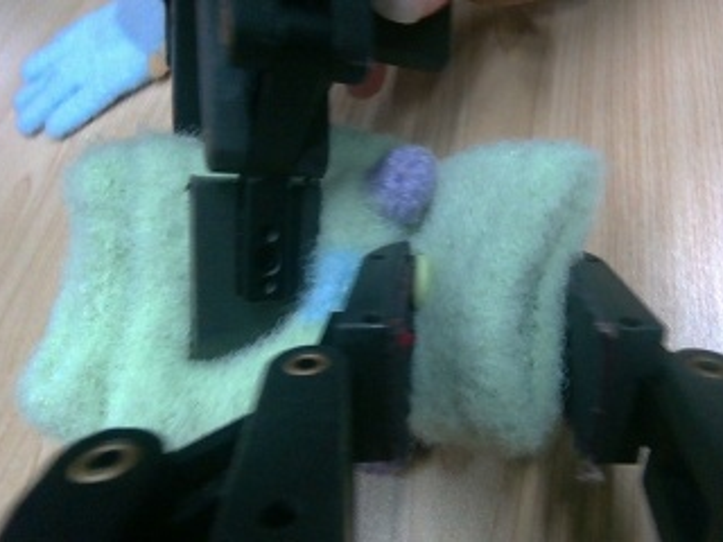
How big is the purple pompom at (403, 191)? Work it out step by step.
Real size ≈ 1.7 cm
Endpoints: (403, 147), (403, 224)
Apparent size = 224 − 147 = 77 px
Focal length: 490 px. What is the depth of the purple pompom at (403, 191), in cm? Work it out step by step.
Distance = focal length × real size / apparent size = 490 × 1.7 / 77 = 10.8 cm
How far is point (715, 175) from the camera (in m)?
0.116
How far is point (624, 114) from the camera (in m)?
0.132
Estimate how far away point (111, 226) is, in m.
0.100
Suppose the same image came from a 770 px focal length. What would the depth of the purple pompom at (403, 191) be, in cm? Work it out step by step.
Distance = focal length × real size / apparent size = 770 × 1.7 / 77 = 17.0 cm
